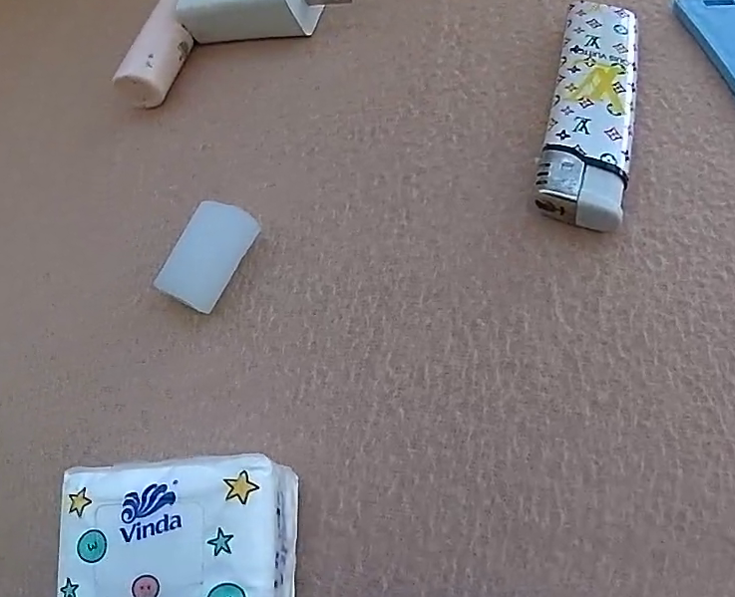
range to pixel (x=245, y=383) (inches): 6.1
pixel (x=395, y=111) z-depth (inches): 7.1
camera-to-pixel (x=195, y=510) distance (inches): 4.6
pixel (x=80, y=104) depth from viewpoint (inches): 9.2
